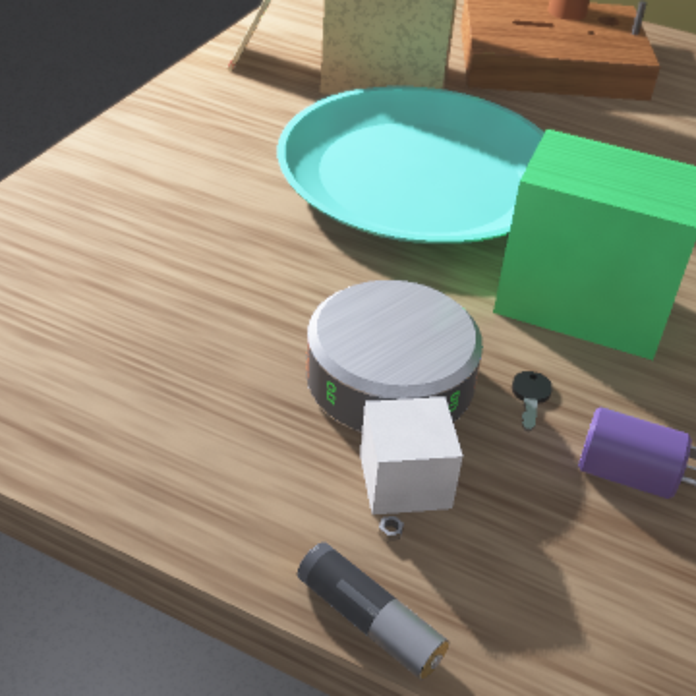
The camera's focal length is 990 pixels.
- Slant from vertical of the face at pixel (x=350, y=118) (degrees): 65 deg
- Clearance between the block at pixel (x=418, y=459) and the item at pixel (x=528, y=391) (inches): 1.8 in
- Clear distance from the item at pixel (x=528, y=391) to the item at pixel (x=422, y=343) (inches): 0.8 in
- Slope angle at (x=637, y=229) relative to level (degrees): 90 deg
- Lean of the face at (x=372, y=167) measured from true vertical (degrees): 90 deg
